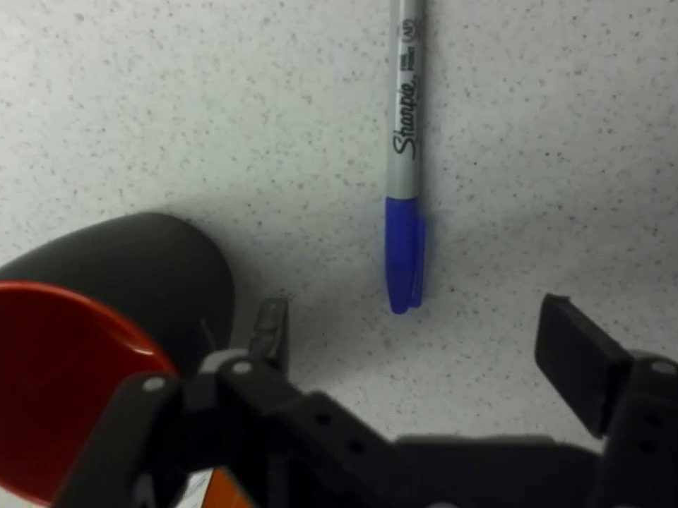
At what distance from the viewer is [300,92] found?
0.637 ft

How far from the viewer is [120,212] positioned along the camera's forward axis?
220 mm

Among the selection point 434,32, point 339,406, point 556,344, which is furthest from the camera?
point 434,32

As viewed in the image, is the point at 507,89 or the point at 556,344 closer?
the point at 556,344

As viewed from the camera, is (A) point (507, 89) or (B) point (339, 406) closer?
(B) point (339, 406)

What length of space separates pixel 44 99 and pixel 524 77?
18.4cm

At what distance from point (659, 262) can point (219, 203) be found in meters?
0.176

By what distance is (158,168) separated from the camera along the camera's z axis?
21.0cm

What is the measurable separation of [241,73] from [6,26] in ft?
0.306

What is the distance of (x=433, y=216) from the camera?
0.684 ft

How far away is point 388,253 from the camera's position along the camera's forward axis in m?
0.211

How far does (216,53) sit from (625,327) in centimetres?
19.6

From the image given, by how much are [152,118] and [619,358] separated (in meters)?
0.178

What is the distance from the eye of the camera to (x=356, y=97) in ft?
0.634

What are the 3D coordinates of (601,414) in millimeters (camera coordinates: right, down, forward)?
(65, 40, 132)

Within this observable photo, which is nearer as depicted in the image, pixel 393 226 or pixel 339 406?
pixel 339 406

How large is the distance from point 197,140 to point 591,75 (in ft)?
0.479

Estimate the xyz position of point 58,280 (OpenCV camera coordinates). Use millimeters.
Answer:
(-76, 7, 137)

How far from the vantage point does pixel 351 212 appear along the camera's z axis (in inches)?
8.30

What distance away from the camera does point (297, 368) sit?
0.794 feet

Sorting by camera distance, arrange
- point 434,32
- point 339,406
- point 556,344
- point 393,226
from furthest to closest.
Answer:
point 393,226
point 434,32
point 556,344
point 339,406

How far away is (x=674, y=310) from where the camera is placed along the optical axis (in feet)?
0.706

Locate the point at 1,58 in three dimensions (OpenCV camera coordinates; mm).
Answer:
(-133, -77, 198)
